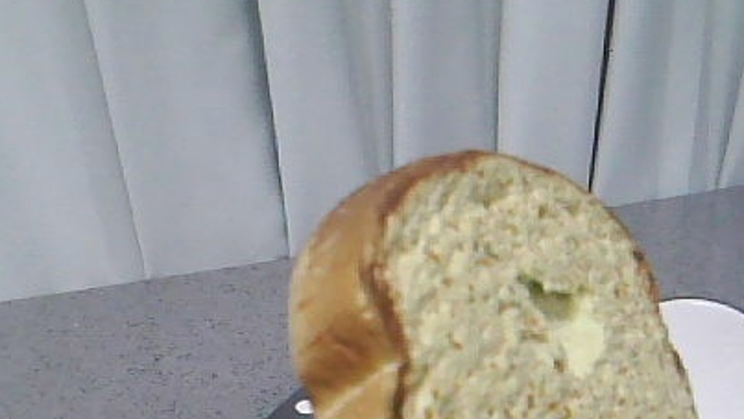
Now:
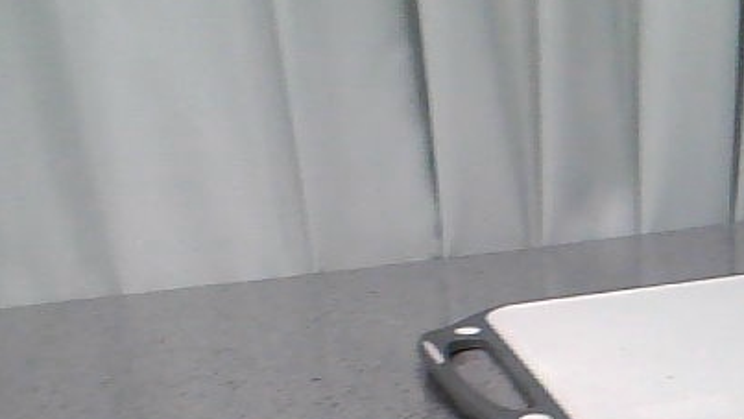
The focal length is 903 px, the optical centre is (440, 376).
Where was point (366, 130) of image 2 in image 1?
[196, 127]
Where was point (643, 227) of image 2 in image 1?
hidden
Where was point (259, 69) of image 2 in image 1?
[64, 62]
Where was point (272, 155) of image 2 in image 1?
[88, 156]
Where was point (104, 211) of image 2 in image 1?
out of view
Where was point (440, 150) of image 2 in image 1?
[282, 147]
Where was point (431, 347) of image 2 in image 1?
out of view
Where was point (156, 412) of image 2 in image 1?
out of view
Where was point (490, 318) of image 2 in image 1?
hidden
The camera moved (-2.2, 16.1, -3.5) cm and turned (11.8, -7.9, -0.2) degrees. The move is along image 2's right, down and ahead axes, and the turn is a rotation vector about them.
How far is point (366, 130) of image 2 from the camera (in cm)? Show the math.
Same point in image 1: (196, 127)
Lens distortion: small
With the camera's turn undone = (196, 127) rotated by (-11.8, 7.9, 0.2) degrees = (332, 322)
Parallax in y = 322 - 130 = 192 px
Pixels from centre = 322 - 376 = -54 px
Depth = (focal length * move down - pixels from centre * move ahead) / parallax = (903 * 16.1 - (-54) * (-3.5)) / 192 = (14538.3 - 189) / 192 = 14349.3 / 192 = 74.7 cm
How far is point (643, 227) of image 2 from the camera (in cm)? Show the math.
Same point in image 1: hidden, so can't triangulate
Depth: about 83.6 cm
